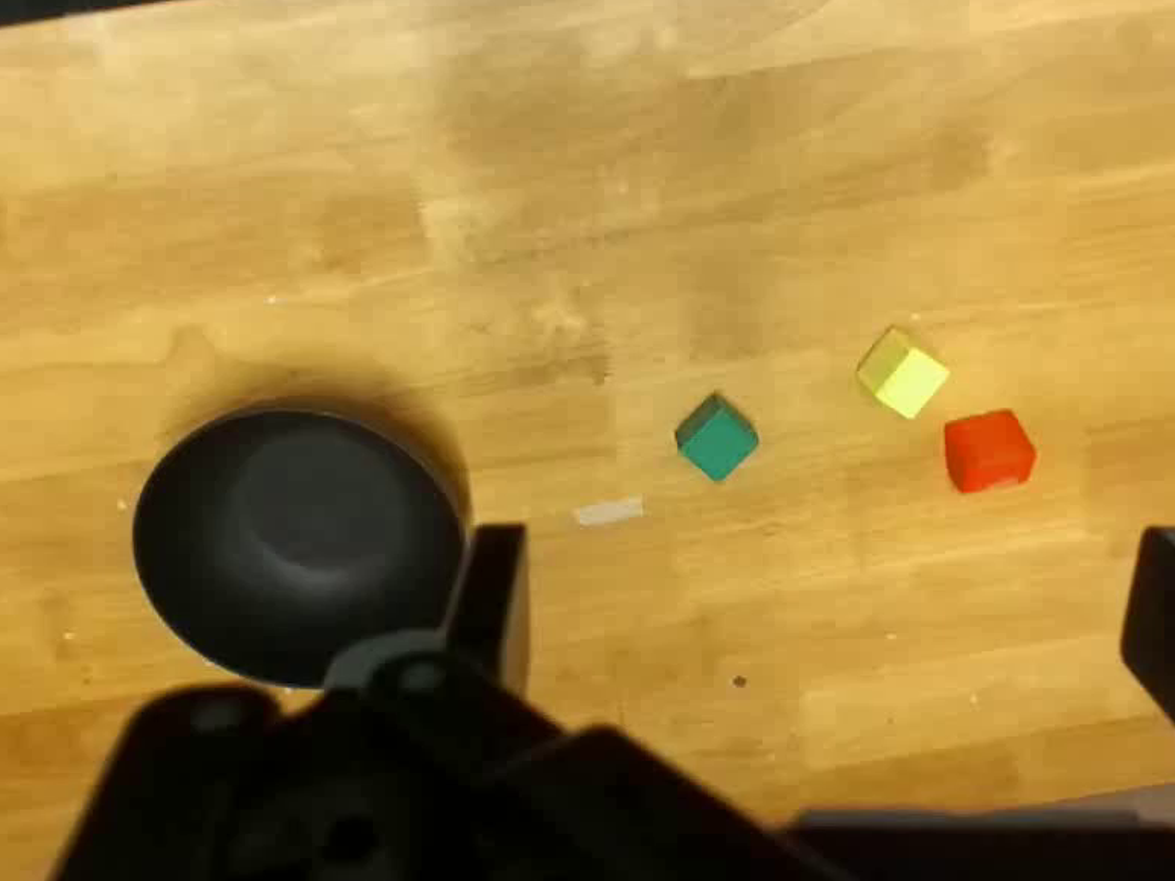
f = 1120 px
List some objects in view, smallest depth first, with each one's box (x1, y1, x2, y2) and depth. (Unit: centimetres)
yellow cube: [857, 327, 948, 418]; 61.2 cm
green cube: [676, 394, 758, 482]; 62.4 cm
black bowl: [132, 408, 464, 686]; 63.7 cm
red cube: [945, 409, 1036, 493]; 64.1 cm

